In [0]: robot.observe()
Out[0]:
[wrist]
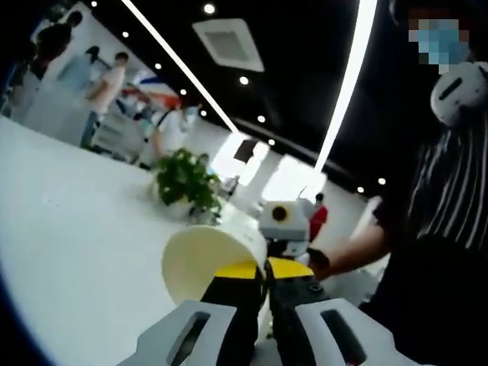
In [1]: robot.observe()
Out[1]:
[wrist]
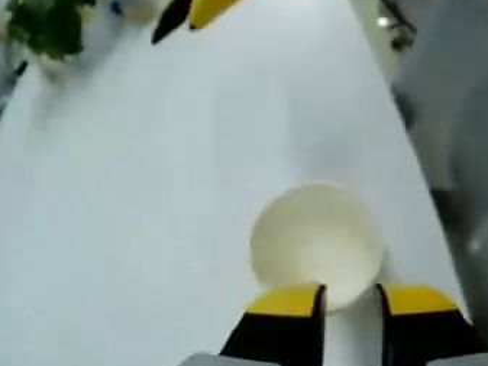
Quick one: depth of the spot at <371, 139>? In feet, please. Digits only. 1.0
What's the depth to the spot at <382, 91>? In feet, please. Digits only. 1.0
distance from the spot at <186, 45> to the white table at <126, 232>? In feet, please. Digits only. 1.1
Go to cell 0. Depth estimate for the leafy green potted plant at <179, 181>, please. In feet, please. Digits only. 2.3
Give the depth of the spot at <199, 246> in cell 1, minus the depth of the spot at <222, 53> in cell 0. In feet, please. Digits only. -5.8
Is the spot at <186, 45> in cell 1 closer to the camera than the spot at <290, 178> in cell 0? Yes.
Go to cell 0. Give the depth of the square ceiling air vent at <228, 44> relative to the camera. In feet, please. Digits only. 5.9
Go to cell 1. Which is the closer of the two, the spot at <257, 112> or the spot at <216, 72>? spot at <257, 112>
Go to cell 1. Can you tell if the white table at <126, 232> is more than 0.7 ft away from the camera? Yes.
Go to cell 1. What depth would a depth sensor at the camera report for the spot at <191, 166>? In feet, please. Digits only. 1.2
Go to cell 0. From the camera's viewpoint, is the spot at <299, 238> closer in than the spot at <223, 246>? No.
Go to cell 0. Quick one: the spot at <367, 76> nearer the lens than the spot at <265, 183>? Yes.
